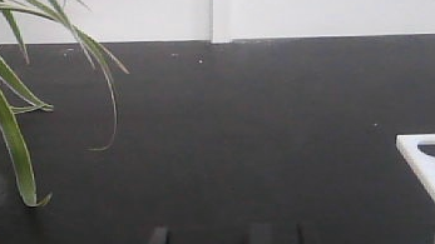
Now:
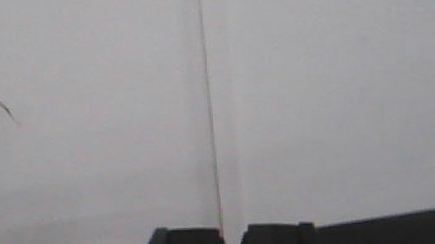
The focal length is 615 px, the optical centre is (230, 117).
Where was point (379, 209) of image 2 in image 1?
[357, 27]
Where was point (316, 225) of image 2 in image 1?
[297, 36]
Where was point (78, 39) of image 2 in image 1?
out of view
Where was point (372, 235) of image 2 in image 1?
[348, 44]
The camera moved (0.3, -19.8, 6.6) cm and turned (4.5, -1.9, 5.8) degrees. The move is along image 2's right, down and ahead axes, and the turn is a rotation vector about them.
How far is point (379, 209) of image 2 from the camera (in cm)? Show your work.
Match in image 1: (357, 27)
Lens distortion: small
Without the rotation = (357, 27) rotated by (-4.5, 1.9, -5.8) degrees = (370, 62)
Parallax in y = 62 − 209 = -147 px
Pixels from centre = 62 − 117 = -55 px
Depth = (focal length × move down − pixels from centre × move ahead) / parallax = (615 × (-19.8) − (-55) × 6.6) / (-147) = (-12177 − (-363)) / (-147) = -11814 / (-147) = 80.4 cm
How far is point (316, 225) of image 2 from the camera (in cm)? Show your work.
Match in image 1: (297, 36)
Lens distortion: small
Without the rotation = (297, 36) rotated by (-4.5, 1.9, -5.8) degrees = (311, 77)
Parallax in y = 77 − 225 = -148 px
Pixels from centre = 77 − 117 = -40 px
Depth = (focal length × move down − pixels from centre × move ahead) / parallax = (615 × (-19.8) − (-40) × 6.6) / (-148) = (-12177 − (-264)) / (-148) = -11913 / (-148) = 80.5 cm
